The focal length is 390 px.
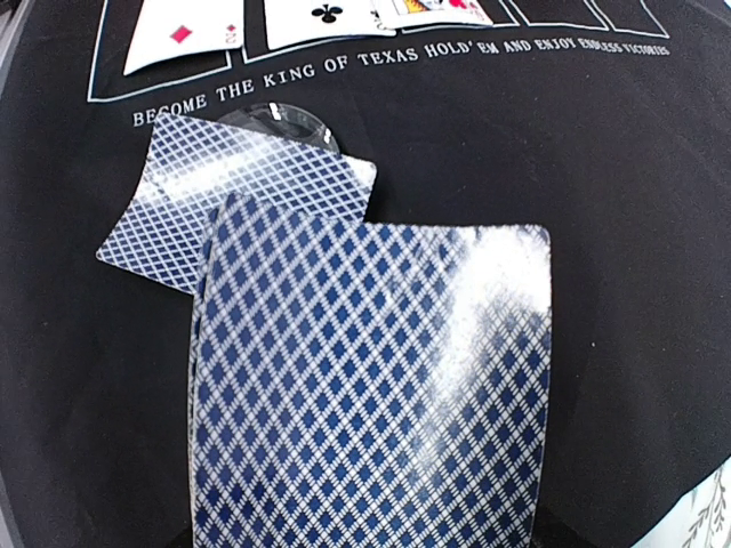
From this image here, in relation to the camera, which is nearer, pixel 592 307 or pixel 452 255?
pixel 452 255

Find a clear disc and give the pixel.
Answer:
[280, 114]

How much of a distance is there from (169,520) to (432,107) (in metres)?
0.185

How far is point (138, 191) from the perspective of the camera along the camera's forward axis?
0.401ft

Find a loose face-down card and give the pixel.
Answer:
(171, 217)

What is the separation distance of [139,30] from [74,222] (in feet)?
0.367

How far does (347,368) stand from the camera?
61 mm

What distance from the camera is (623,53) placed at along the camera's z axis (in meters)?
0.180

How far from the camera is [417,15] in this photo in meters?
0.164

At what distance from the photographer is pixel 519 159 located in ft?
0.490

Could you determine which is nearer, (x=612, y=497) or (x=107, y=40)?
(x=612, y=497)

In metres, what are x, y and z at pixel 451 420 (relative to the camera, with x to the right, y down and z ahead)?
(0.014, 0.025, 0.060)

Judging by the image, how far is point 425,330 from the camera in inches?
2.52

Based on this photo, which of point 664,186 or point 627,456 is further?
point 664,186

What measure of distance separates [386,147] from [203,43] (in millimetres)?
103

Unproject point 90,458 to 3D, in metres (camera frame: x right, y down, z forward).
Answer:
(-0.091, 0.062, 0.095)

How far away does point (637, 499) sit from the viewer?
0.116 meters

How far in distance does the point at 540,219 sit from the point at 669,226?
0.079m

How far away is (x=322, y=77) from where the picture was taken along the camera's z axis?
0.500ft
